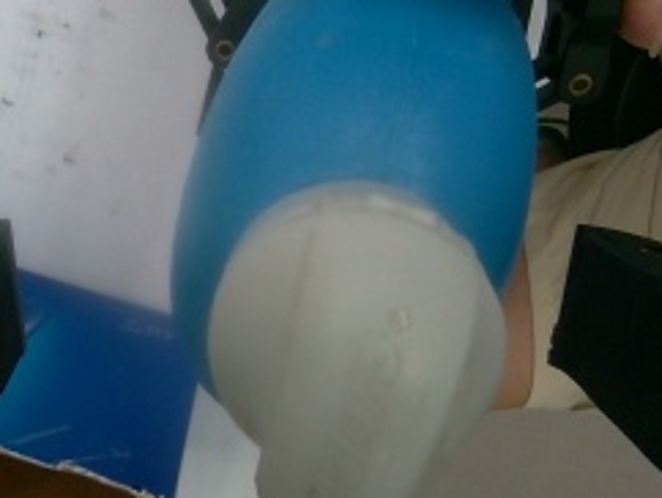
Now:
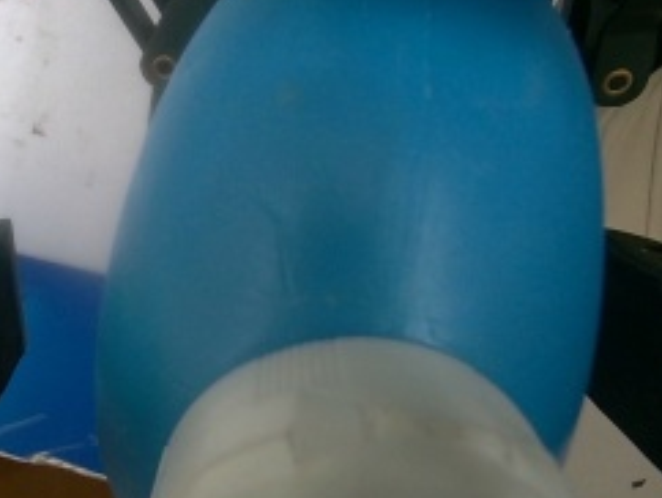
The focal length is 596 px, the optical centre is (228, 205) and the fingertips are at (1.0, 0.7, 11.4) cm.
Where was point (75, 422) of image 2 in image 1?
[97, 435]
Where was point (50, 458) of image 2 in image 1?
[75, 466]
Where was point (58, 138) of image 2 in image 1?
[88, 166]
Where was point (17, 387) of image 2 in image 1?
[43, 398]
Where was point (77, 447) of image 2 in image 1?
[100, 458]
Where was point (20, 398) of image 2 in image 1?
[47, 409]
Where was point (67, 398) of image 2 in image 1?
[89, 412]
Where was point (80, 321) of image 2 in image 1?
[100, 342]
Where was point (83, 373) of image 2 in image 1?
[104, 390]
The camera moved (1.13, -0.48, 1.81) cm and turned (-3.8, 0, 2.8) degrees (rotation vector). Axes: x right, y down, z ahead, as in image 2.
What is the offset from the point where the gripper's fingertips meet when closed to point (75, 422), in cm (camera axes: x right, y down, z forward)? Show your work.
Match in image 1: (97, 435)
Lens distortion: small
With the camera's turn undone = (97, 435) rotated by (3.8, 0, -2.8) degrees = (110, 397)
Disparity in x = 110 - 75 = 35 px
Pixels from centre = 110 - 228 = -118 px
Depth = (focal length * move right - pixels from centre * move ahead) / disparity = (596 * 1.13 - (-118) * 1.81) / 35 = (673.48 - (-213.58)) / 35 = 887.06 / 35 = 25.3 cm
Right of the camera = (x - centre x) * depth / focal length = (75 - 228) * 25.3 / 596 = -6.5 cm
Down from the camera = (y - centre y) * depth / focal length = (422 - 205) * 25.3 / 596 = 9.2 cm
From the fingertips = (right, down, depth) - fingertips = (-6.5, 9.2, 25.3) - (1.0, 0.7, 11.4) = (-7.5, 8.5, 13.9) cm
Between the fingers? no
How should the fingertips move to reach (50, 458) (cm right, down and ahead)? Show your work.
Match in image 1: (75, 466)
Lens distortion: small
With the camera's turn undone = (75, 466) rotated by (3.8, 0, -2.8) degrees = (91, 427)
Disparity in x = 91 - 50 = 41 px
Pixels from centre = 91 - 228 = -137 px
Depth = (focal length * move right - pixels from centre * move ahead) / disparity = (596 * 1.13 - (-137) * 1.81) / 41 = (673.48 - (-247.97)) / 41 = 921.45 / 41 = 22.5 cm
Right of the camera = (x - centre x) * depth / focal length = (50 - 228) * 22.5 / 596 = -6.7 cm
Down from the camera = (y - centre y) * depth / focal length = (458 - 205) * 22.5 / 596 = 9.6 cm
From the fingertips = (right, down, depth) - fingertips = (-6.7, 9.6, 22.5) - (1.0, 0.7, 11.4) = (-7.7, 8.9, 11.1) cm
Between the fingers? no
